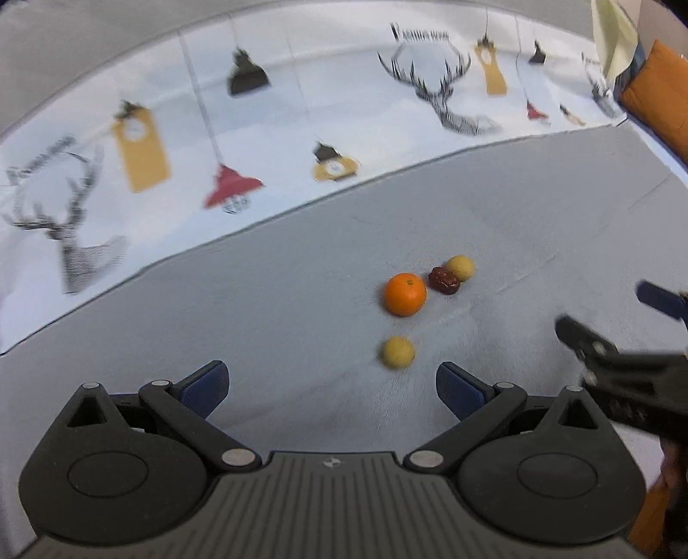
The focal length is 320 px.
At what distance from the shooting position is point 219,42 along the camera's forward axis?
30.2 centimetres

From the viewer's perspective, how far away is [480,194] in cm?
36.0

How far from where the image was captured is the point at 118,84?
0.279 m

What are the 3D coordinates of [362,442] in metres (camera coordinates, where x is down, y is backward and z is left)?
(0.117, -0.220, -0.021)

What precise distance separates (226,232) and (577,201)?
47.9 centimetres

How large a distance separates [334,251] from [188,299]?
0.517 feet

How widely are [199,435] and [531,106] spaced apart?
0.742 metres

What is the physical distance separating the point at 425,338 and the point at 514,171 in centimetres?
30.1

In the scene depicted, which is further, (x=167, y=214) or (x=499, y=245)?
(x=167, y=214)

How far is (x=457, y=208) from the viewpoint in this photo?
34.7 cm

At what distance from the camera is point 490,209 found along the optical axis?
34.5cm

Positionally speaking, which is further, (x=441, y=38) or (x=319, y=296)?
(x=441, y=38)

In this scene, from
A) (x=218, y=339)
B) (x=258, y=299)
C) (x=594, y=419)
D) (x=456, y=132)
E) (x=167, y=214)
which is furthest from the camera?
(x=456, y=132)

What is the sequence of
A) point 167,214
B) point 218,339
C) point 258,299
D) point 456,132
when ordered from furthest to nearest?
point 456,132 > point 167,214 > point 258,299 > point 218,339

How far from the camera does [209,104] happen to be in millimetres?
345

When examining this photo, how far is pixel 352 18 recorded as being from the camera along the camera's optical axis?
336 millimetres

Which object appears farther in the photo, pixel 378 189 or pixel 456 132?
pixel 456 132

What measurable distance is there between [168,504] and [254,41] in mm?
459

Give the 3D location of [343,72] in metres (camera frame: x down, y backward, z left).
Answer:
(-0.305, -0.383, -0.012)

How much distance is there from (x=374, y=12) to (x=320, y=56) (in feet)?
0.386

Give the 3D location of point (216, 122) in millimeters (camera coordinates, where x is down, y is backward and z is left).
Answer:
(-216, -361, 157)

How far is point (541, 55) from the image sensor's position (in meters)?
0.443

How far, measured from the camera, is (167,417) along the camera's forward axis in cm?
7.2
